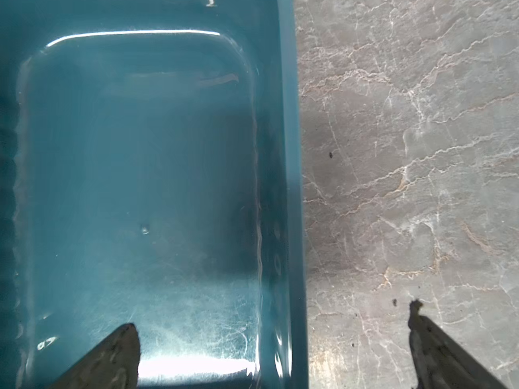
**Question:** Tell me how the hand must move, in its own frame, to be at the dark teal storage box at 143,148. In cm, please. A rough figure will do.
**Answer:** 8 cm left, 4 cm up, 9 cm forward

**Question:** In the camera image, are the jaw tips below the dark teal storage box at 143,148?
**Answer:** yes

